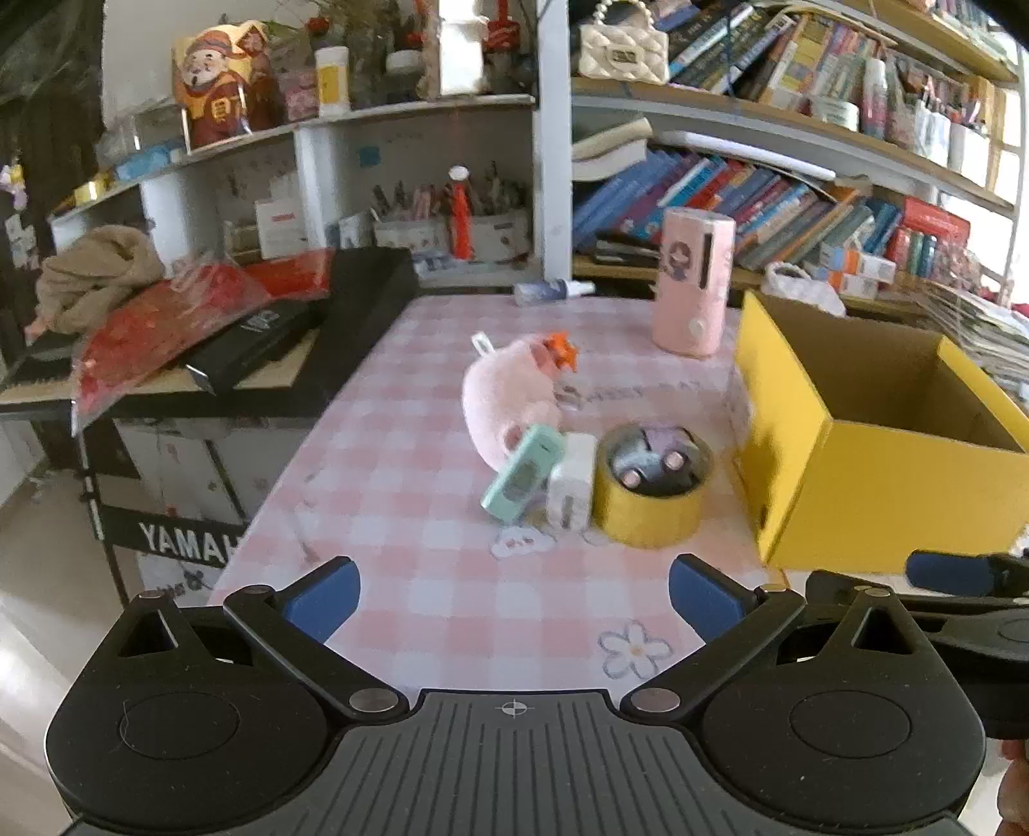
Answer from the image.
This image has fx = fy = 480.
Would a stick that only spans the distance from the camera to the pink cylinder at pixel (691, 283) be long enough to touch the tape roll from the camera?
Yes.

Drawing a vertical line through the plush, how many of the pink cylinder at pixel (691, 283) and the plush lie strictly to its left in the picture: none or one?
None.

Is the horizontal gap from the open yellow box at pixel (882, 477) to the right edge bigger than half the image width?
No.

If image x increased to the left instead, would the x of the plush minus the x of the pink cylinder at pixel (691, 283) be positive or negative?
Positive.

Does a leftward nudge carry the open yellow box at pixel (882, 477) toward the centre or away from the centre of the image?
Toward the centre.

